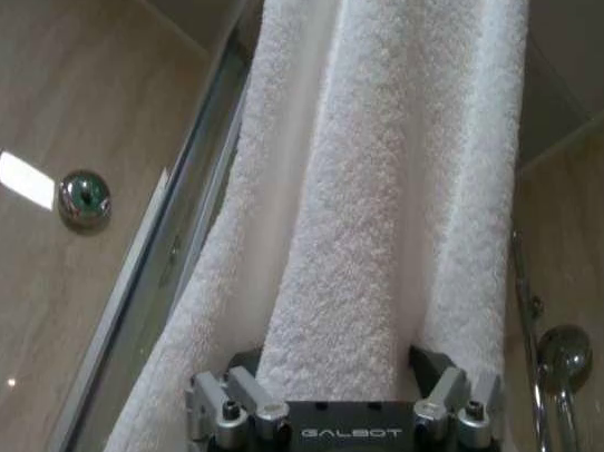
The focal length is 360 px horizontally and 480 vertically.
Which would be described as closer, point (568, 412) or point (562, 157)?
point (568, 412)

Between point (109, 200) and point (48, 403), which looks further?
point (109, 200)

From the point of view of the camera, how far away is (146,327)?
0.33 meters

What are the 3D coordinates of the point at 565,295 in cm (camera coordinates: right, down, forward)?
(61.0, 12.1, 80.1)

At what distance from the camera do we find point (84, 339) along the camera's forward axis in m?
0.67

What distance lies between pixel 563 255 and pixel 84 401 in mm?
974

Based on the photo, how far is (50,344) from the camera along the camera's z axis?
641 millimetres

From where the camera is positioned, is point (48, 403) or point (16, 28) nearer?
point (48, 403)

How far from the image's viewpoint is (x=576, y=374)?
2.326 feet

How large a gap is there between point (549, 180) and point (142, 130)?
3.406 feet

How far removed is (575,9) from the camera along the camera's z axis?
2.372 ft

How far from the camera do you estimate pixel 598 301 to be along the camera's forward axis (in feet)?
2.43

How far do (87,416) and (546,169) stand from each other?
1.09 meters

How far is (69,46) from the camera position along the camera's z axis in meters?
0.85

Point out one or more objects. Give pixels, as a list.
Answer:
- white towel (390, 180)

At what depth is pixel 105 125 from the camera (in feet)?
2.73

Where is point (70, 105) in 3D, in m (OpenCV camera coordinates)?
(-0.496, -0.194, 0.810)

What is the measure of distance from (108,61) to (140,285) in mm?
706
